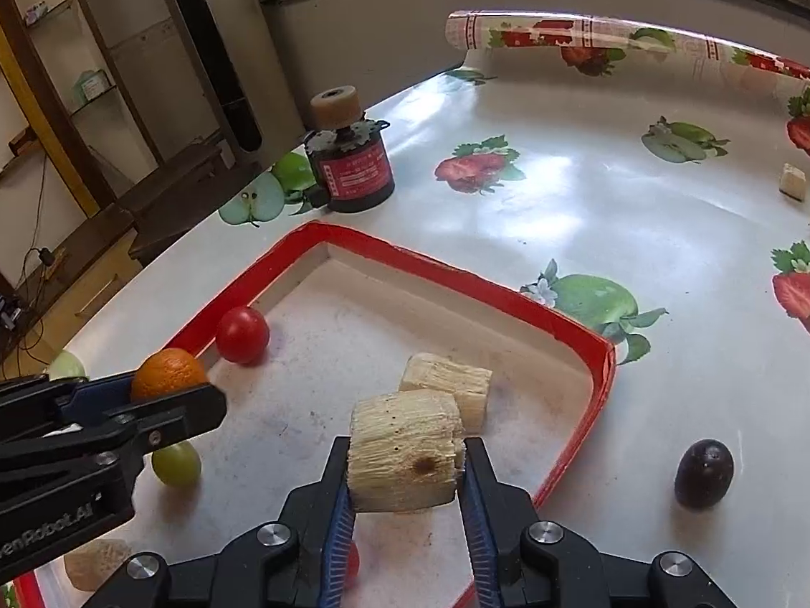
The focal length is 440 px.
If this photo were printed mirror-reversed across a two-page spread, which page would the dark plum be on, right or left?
left
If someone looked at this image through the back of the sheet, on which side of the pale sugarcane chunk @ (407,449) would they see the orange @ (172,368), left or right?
right
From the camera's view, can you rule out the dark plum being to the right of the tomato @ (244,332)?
no
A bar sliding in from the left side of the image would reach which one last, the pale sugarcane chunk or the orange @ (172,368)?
the pale sugarcane chunk
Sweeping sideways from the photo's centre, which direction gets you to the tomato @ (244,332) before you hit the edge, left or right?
left
